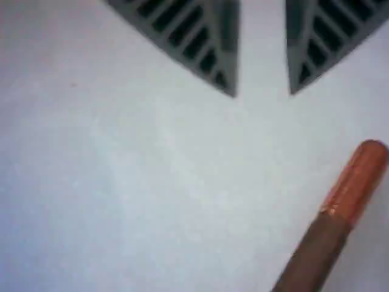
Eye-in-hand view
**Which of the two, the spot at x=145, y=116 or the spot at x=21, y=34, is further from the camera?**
the spot at x=145, y=116

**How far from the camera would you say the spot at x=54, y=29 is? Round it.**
14 centimeters

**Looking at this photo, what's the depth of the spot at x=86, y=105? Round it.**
16 centimeters

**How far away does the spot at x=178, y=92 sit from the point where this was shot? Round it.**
16 centimeters

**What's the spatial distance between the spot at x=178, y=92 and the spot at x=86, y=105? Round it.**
5 centimeters

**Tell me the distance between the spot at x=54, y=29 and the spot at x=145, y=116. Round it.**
7 centimeters

